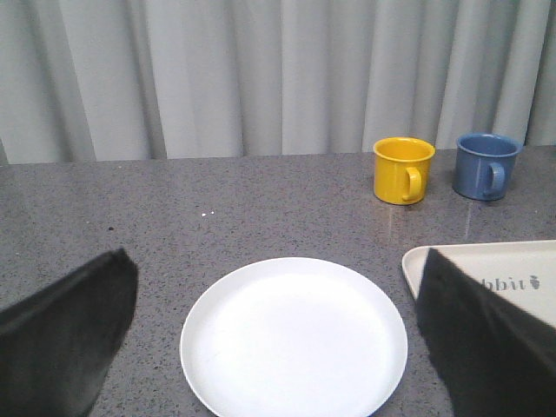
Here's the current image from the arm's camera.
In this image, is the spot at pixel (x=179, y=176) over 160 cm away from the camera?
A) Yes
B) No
B) No
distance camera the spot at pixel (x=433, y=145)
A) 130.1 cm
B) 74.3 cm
B) 74.3 cm
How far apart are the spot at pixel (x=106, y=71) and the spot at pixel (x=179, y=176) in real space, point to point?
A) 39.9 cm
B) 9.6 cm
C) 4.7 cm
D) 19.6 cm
D) 19.6 cm
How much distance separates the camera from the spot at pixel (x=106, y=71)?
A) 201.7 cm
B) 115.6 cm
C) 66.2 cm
C) 66.2 cm
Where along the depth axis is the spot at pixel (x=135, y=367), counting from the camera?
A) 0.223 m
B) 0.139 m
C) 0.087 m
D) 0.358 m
D) 0.358 m
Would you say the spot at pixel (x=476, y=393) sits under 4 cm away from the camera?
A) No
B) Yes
A) No
